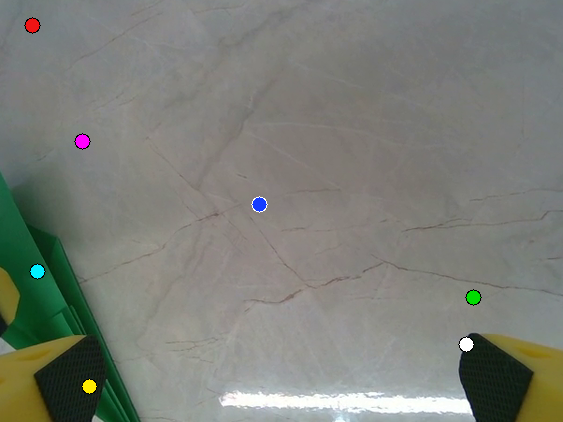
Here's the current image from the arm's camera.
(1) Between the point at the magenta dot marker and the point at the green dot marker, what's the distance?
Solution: ~21.7 cm.
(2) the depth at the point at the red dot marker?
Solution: ~22.4 cm.
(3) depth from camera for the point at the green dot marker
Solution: ~14.5 cm.
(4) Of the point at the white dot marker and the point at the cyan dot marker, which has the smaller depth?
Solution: The point at the white dot marker.
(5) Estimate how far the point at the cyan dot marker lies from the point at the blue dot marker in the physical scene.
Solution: ~14.4 cm.
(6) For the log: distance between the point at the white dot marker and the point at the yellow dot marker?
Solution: ~9.3 cm.
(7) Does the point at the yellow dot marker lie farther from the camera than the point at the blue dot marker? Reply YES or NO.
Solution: NO.
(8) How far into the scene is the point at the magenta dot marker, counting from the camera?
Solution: ~21.2 cm.
